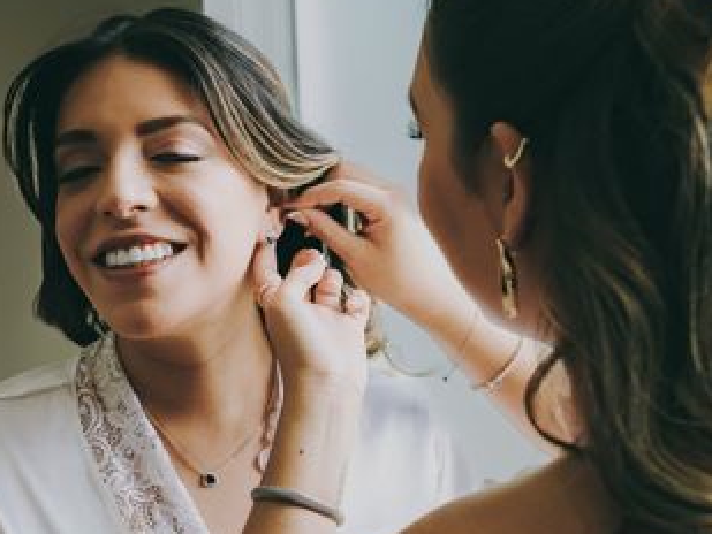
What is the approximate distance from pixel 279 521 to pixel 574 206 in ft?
0.90

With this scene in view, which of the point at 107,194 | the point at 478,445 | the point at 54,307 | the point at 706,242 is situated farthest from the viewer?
the point at 478,445

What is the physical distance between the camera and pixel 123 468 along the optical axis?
95 cm

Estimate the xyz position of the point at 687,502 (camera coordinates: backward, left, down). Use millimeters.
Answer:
(-508, -153, 110)

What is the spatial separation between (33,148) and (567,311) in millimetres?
714

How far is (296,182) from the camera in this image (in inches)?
42.5

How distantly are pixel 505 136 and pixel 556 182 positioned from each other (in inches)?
1.5

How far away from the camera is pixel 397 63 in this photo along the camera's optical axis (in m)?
1.51

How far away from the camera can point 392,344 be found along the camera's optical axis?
60.4 inches

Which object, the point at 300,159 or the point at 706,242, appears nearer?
the point at 706,242

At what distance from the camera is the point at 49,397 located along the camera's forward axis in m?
1.00

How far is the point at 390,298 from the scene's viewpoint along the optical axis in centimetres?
102

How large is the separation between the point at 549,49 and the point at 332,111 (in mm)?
1114

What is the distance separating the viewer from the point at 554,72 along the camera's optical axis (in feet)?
1.82

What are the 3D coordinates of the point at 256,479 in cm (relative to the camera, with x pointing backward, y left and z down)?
(-104, 10, 21)

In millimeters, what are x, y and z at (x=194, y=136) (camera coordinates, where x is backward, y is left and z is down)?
(-1007, 152, -122)

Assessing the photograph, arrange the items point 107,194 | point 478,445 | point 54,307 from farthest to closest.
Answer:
point 478,445 > point 54,307 > point 107,194

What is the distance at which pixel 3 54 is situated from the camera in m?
2.65

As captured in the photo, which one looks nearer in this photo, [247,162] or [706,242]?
[706,242]

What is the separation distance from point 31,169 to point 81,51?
0.15 m

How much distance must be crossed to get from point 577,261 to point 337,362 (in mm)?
285

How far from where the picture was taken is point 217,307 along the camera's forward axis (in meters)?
1.04

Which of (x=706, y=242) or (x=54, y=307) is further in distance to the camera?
(x=54, y=307)
